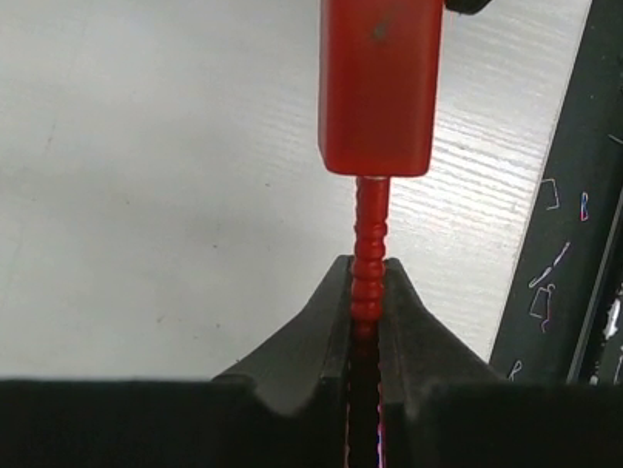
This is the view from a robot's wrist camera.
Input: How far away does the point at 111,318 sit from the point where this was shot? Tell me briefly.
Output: The distance from the camera to the point at 111,318 is 0.247 metres.
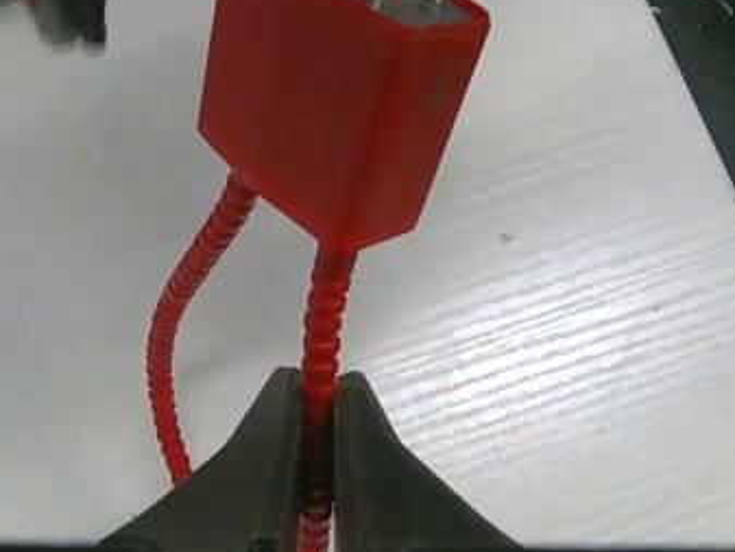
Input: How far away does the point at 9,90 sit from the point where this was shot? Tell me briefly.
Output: The distance from the camera to the point at 9,90 is 0.244 metres.
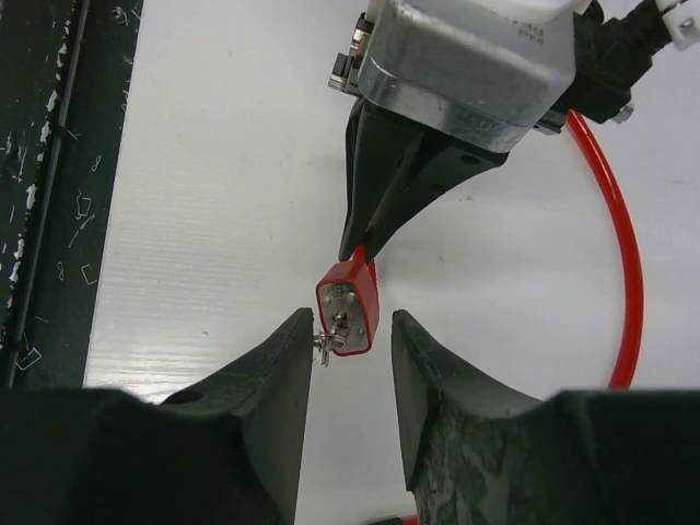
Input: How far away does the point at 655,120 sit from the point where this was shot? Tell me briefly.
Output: The distance from the camera to the point at 655,120 is 0.439 metres.
